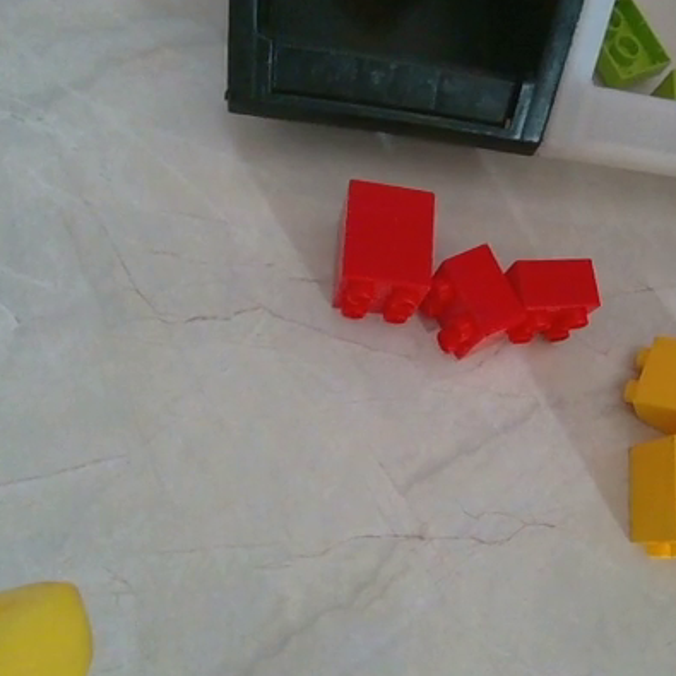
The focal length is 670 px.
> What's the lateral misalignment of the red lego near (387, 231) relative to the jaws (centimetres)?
1.1 to the left
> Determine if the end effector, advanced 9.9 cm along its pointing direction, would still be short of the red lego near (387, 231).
yes
